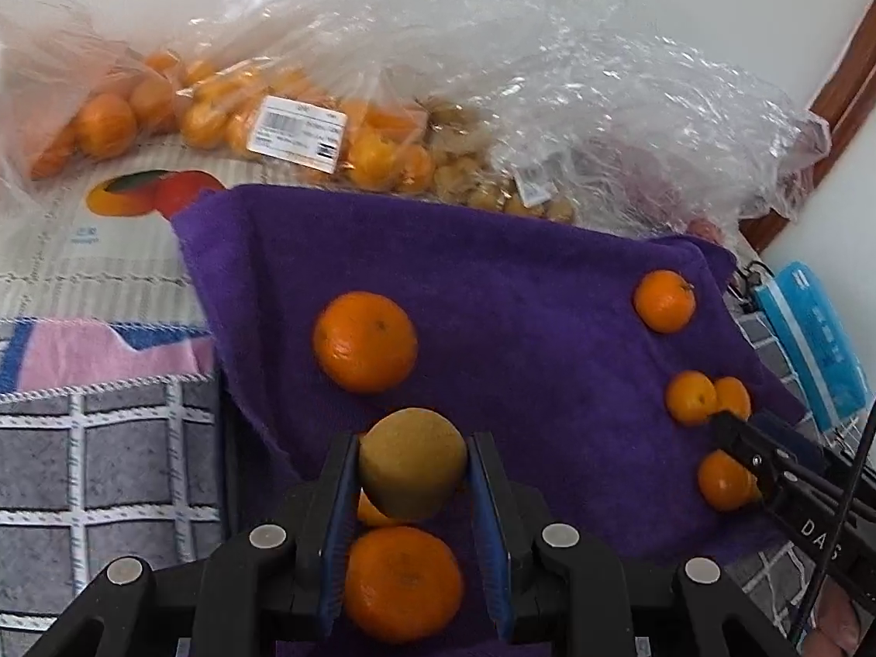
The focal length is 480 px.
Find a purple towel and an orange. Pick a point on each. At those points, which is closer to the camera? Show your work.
Purple towel: at (537, 350), depth ≈ 24.7 cm
Orange: at (365, 344), depth ≈ 17.9 cm
Depths: 17.9 < 24.7
Closer to the camera: orange
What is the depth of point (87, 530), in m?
0.13
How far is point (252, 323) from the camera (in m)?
0.17
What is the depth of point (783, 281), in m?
0.34
